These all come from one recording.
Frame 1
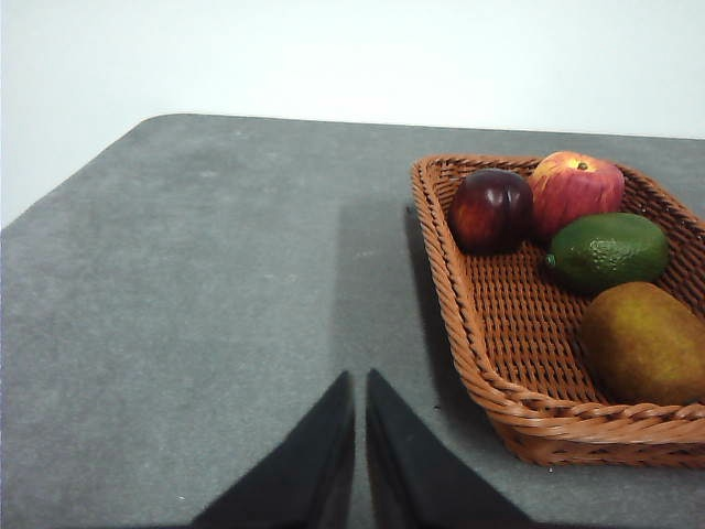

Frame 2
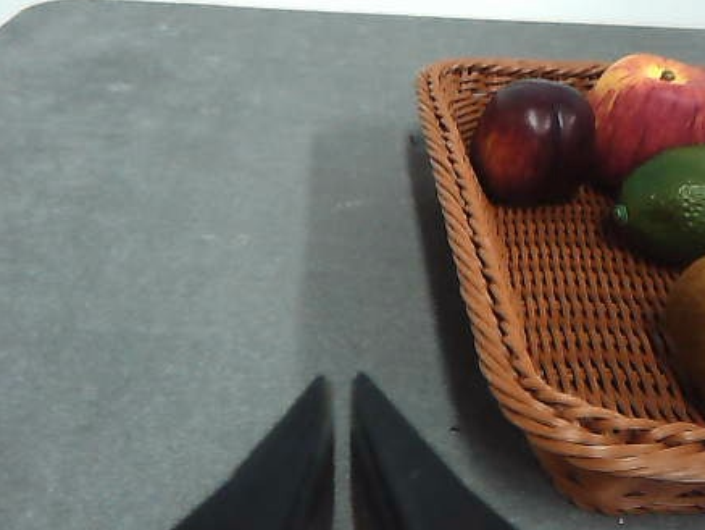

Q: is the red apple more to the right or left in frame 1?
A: Right.
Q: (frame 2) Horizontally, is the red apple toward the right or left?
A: Right.
